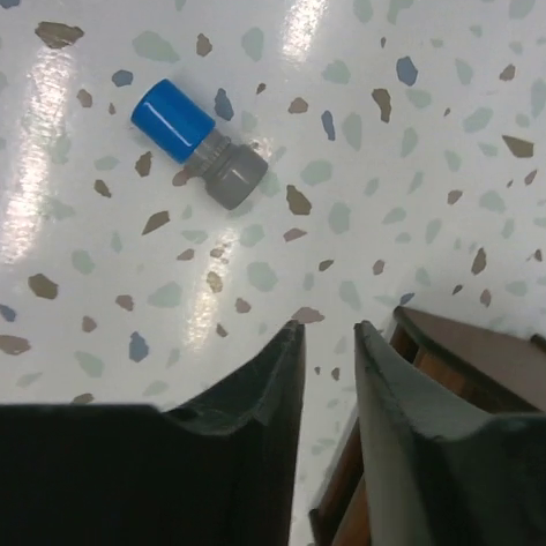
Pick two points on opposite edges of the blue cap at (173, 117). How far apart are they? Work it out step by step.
True size ≈ 2.5 cm
Opposite edges: (154, 140), (189, 100)
Size in pixels = √((189 − 154)² + (140 − 100)²) = 53 px
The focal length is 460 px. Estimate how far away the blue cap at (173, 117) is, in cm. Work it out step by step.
Distance from the camera = focal length × true size ÷ size in pixels = 460 × 2.5 ÷ 53 = 21.7 cm
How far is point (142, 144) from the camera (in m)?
0.233
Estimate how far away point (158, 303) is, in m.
0.264
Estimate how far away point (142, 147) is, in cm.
23.4
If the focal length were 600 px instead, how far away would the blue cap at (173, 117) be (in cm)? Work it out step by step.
Distance from the camera = focal length × true size ÷ size in pixels = 600 × 2.5 ÷ 53 = 28.3 cm
